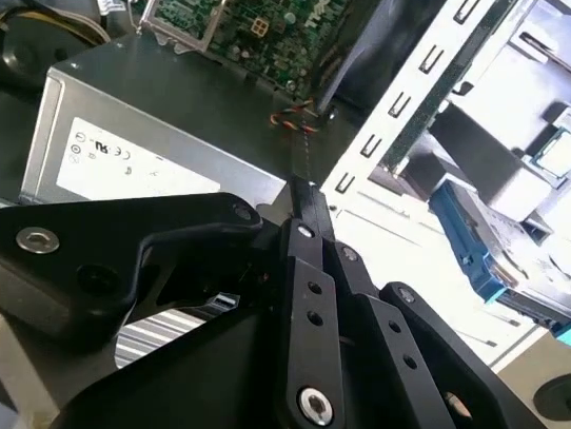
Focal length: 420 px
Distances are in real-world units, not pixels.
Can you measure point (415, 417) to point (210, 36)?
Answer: about 287 mm
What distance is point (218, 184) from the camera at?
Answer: about 221 mm
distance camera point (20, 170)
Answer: about 260 mm
